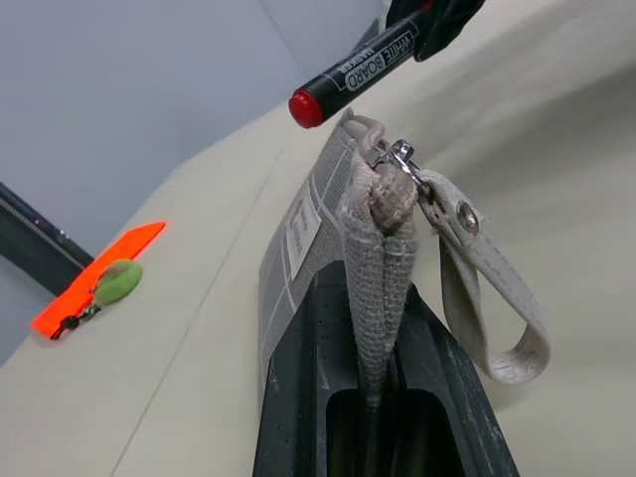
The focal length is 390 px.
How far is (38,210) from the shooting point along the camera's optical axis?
2.832 ft

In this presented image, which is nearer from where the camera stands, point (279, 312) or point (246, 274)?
point (279, 312)

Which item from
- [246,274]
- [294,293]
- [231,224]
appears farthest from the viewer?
[231,224]

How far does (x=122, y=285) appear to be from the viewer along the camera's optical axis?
1.465 feet

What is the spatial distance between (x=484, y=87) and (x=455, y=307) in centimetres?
27.0

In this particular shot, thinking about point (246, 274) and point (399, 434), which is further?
point (246, 274)

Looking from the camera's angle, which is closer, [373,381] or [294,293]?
[373,381]

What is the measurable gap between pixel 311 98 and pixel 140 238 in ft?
1.622

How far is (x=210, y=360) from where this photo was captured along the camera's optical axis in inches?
10.00

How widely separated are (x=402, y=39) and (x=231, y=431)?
21.8 centimetres

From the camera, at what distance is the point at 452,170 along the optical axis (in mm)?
247

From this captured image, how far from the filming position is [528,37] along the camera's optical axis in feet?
1.100

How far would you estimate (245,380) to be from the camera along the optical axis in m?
0.218

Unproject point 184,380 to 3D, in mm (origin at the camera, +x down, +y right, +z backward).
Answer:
(92, -87, -255)

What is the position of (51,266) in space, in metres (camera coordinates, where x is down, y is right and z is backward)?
(0.061, -0.602, -0.876)

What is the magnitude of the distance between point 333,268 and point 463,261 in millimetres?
29

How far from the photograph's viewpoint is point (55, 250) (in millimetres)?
865

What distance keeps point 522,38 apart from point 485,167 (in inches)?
7.58

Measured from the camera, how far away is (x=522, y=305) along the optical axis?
0.090 m

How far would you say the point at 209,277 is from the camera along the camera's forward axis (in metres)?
0.352

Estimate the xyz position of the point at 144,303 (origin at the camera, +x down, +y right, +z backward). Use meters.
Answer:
(0.064, -0.175, -0.395)

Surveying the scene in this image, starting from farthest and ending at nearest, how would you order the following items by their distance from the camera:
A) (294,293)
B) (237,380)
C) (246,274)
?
(246,274) > (237,380) > (294,293)

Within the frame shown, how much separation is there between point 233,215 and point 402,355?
0.393m
